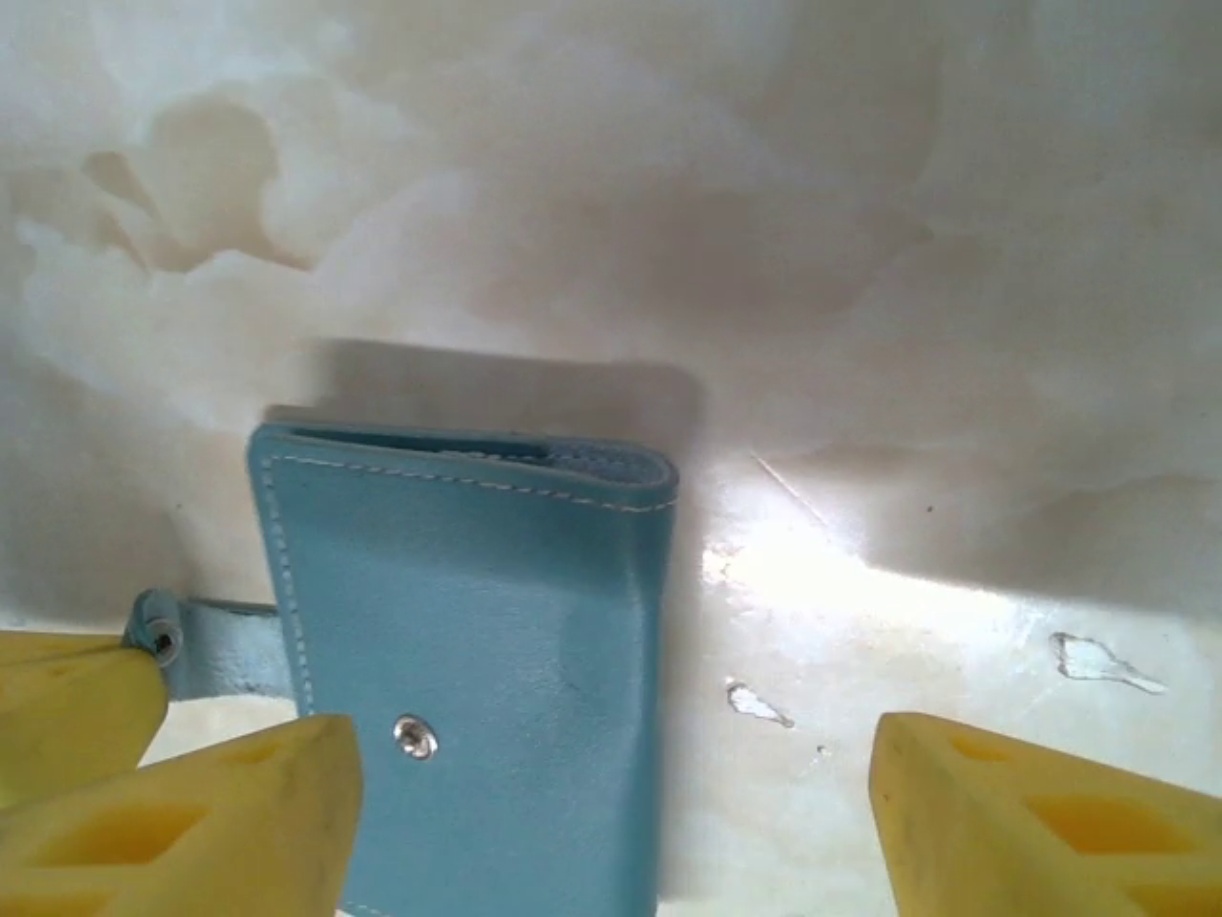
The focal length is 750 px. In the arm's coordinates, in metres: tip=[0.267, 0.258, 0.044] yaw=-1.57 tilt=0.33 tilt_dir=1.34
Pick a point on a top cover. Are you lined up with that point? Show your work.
Top cover: at (478, 650)
Spot straight below the gripper: (659, 655)
Error right in the picture ≈ -0.028 m
Error up in the picture ≈ -0.004 m
Picture right, in the arm's axes = (cos(yaw), sin(yaw)) = (cos(-1.57), sin(-1.57)) = (0.001, -1.000)
Picture up, in the arm's axes = (-sin(yaw), cos(yaw)) = (1.000, 0.001)
Move = error right · picture right + error up · picture up = -0.028 · (0.001, -1.000) + (-0.004) · (1.000, 0.001) = (-0.004, 0.028) m
Goal = tip + move = (0.267, 0.258) + (-0.004, 0.028) = (0.263, 0.286) m
Length of the move = √((-0.004)² + 0.028²) = 0.028 m
Lined up (within 0.02 m)? 0.028 ≥ 0.02, so no
